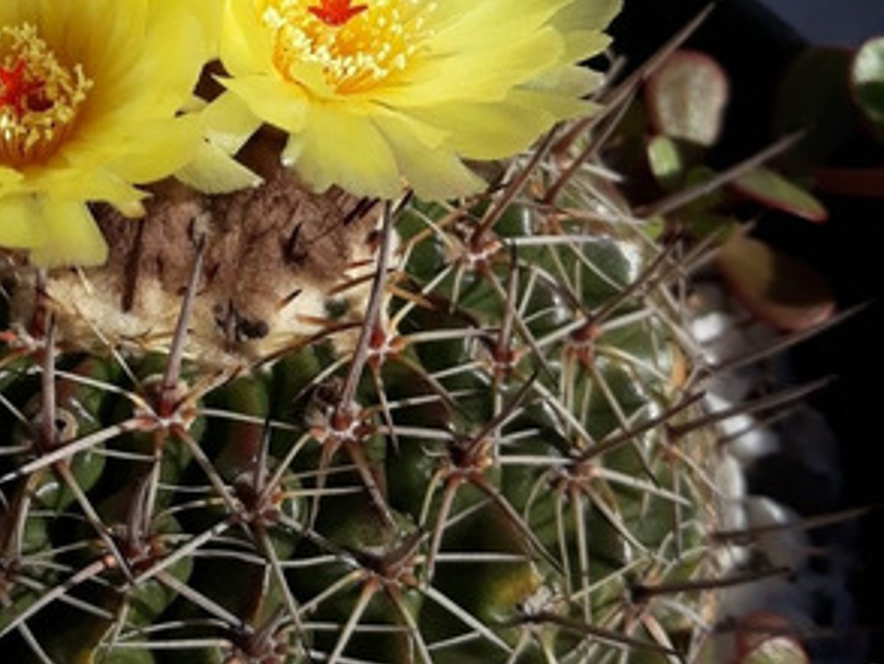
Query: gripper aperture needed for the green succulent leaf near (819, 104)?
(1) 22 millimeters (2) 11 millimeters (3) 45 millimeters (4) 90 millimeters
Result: (2) 11 millimeters
